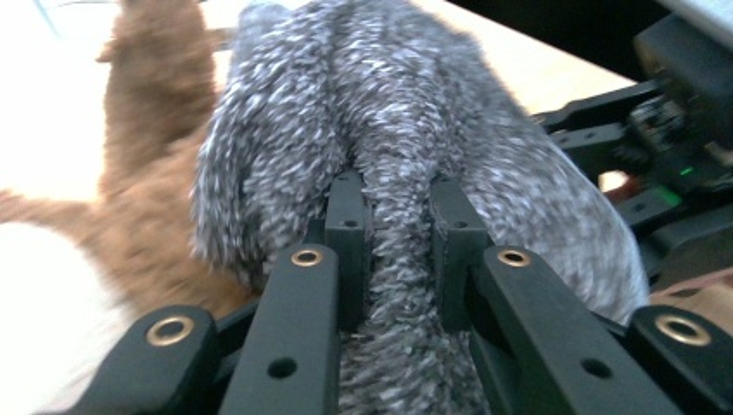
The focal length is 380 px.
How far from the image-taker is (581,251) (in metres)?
0.112

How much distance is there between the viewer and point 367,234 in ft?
0.287

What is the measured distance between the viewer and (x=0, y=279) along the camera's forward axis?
0.193 meters

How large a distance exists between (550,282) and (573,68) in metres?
0.382

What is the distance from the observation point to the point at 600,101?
18.6cm

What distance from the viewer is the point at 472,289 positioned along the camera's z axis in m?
0.081

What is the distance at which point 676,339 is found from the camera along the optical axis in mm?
58

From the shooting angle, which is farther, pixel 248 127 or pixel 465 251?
pixel 248 127

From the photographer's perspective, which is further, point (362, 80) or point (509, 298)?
point (362, 80)

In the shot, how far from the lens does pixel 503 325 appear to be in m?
0.066

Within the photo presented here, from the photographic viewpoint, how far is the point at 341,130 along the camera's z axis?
10.9 cm

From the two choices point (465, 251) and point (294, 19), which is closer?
point (465, 251)

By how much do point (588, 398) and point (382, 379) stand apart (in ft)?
0.167

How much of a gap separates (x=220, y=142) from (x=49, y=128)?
26.9 centimetres

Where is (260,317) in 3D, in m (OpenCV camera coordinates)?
(-0.018, 0.018, 0.062)

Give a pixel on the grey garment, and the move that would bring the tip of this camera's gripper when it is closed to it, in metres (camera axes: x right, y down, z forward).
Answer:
(389, 215), offset (0.001, 0.007, -0.013)

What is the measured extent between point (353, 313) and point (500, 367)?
0.111ft

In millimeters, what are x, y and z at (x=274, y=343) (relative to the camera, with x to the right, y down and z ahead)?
(-14, 21, 57)
